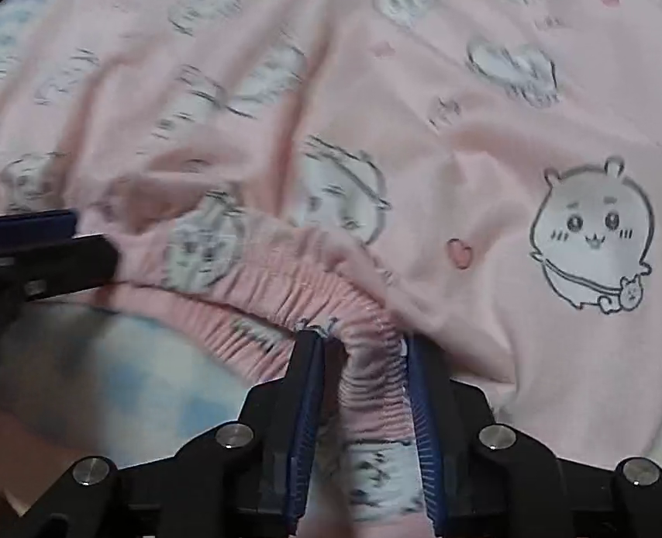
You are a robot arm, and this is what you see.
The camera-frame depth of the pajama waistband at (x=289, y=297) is 0.130 metres.
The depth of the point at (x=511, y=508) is 0.062 metres.
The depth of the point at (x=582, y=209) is 0.121 metres.
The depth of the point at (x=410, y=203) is 0.136 metres.
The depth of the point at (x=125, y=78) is 0.207 metres.
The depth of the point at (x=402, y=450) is 0.111 metres.
